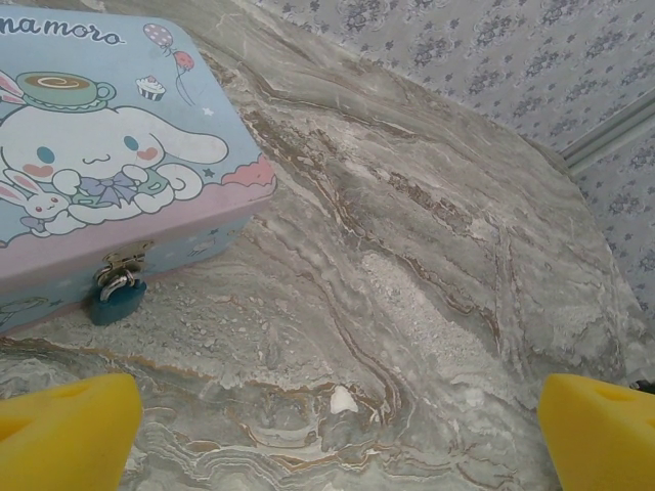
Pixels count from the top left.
the padlock at (118, 300) lateral offset from jaws: Left 0.108 m.
gripper approach distance the padlock at (118, 300): 0.096 m.
